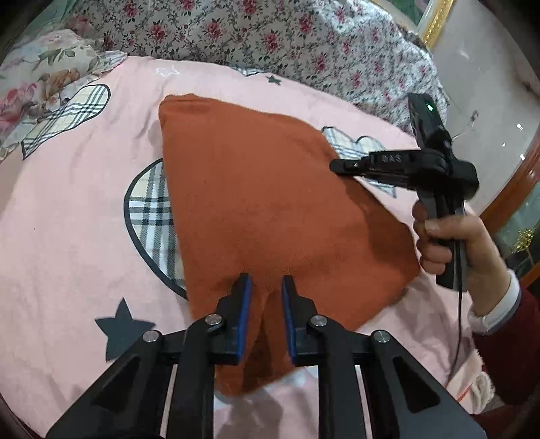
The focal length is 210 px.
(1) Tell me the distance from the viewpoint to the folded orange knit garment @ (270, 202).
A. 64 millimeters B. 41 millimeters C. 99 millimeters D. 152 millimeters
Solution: D
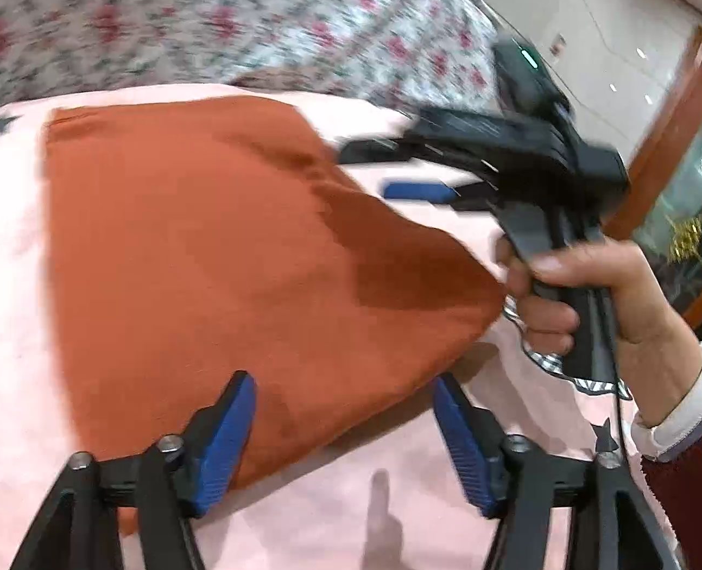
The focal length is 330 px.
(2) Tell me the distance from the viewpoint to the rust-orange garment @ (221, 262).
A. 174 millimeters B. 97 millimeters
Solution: A
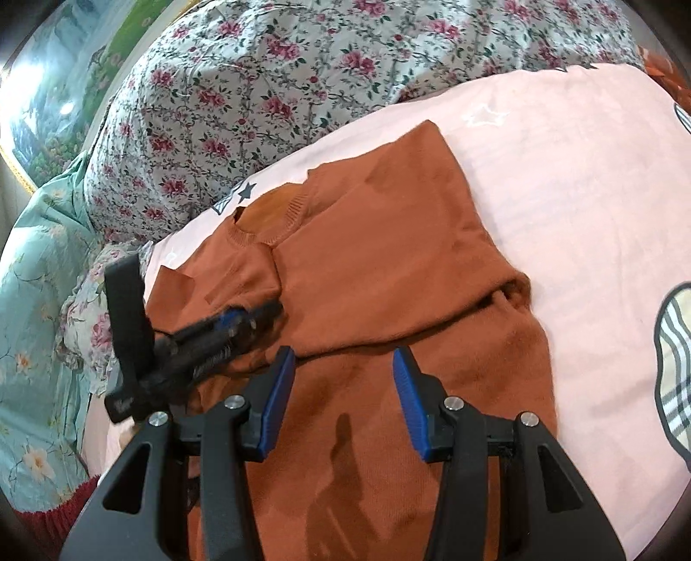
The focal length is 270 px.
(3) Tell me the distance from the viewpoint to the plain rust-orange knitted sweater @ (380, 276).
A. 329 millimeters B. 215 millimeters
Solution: B
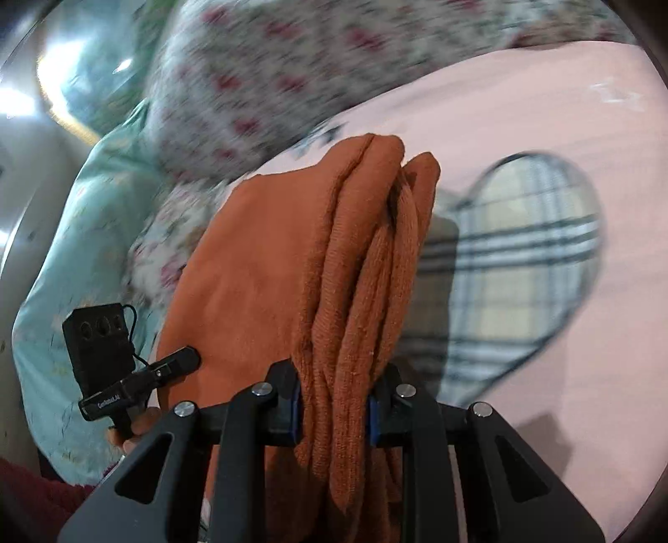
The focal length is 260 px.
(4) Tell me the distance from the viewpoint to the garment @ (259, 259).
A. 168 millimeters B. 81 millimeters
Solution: A
